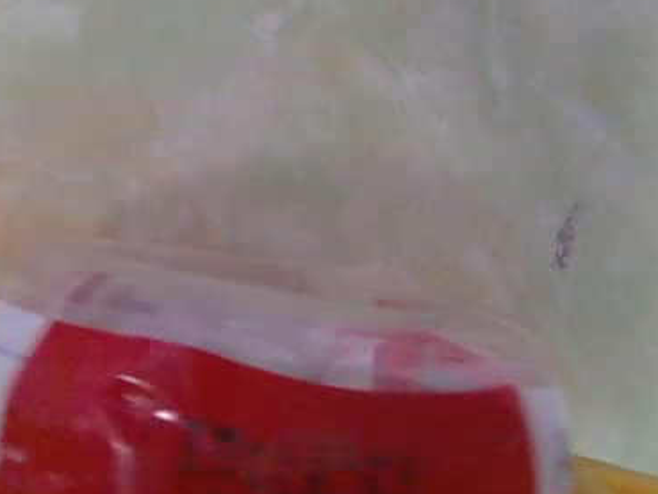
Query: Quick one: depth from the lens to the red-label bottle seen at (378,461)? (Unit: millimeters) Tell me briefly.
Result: I'd say 70 millimeters.
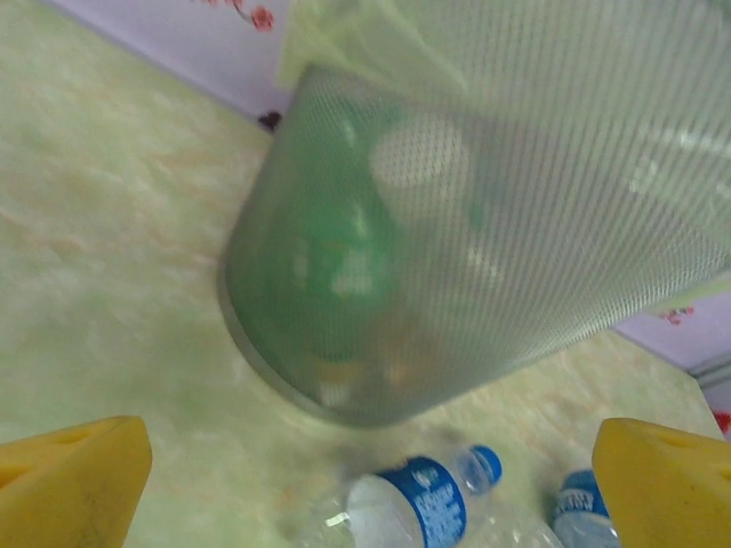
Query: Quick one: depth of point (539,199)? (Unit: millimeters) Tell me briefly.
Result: I'd say 155 millimeters.
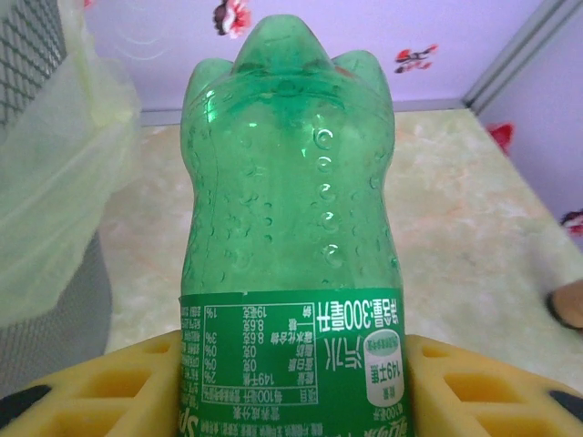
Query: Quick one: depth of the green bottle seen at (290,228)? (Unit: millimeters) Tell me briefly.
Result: I'd say 75 millimeters.
